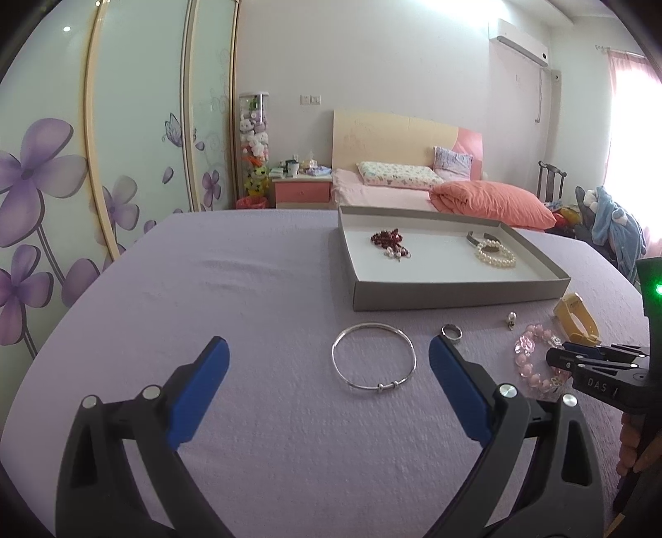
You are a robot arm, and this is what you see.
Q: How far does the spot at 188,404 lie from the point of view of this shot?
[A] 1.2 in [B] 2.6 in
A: [B] 2.6 in
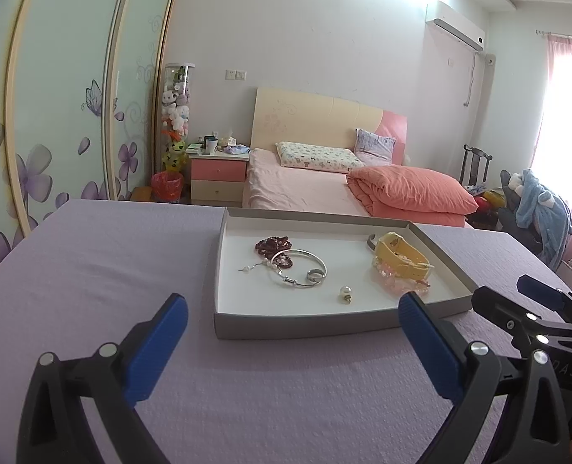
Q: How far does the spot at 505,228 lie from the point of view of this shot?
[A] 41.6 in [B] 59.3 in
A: [B] 59.3 in
